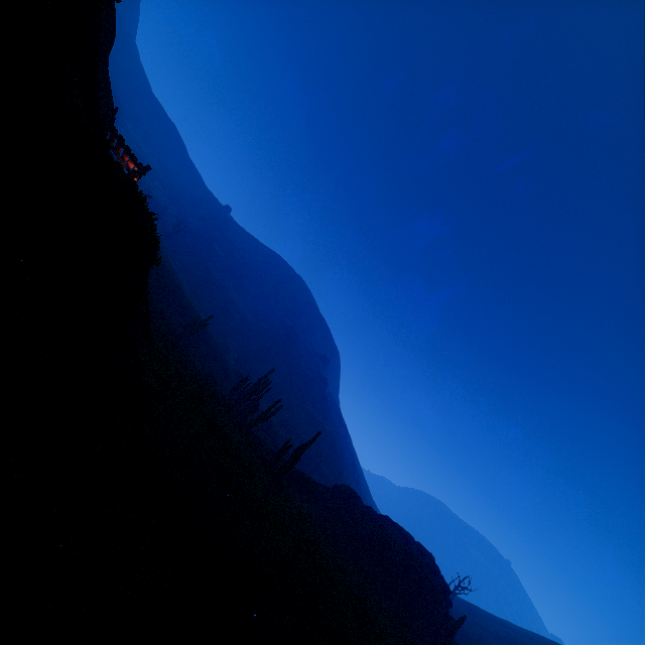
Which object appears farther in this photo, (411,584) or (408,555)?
(408,555)

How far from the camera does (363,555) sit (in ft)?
78.2

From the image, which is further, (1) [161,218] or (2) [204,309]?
(1) [161,218]

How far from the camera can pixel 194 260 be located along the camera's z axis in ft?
238

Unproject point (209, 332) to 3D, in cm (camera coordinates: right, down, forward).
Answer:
(-1844, 156, 5244)

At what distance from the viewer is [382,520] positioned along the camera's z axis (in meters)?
28.5

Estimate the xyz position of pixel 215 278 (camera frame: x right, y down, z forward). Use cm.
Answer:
(-2469, -1008, 7419)

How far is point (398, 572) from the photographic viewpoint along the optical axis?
939 inches

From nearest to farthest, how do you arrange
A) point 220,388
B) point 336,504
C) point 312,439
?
point 312,439, point 336,504, point 220,388

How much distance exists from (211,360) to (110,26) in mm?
35583

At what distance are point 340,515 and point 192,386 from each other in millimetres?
18538

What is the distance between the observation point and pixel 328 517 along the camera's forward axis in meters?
26.8

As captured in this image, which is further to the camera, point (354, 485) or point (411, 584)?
point (354, 485)

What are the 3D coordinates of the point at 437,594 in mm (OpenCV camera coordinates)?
(8800, 20713, 24594)

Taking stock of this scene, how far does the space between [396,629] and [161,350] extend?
19.0 m

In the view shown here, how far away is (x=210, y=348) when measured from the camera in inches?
1737

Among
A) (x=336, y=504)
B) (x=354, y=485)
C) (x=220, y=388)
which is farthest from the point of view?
(x=354, y=485)

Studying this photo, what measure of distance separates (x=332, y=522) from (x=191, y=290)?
50620 millimetres

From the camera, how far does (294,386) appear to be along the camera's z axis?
229 ft

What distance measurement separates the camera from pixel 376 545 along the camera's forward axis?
2439 centimetres

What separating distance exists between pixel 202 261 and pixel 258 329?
2026 centimetres

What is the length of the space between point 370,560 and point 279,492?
504 inches

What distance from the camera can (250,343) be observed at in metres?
69.8
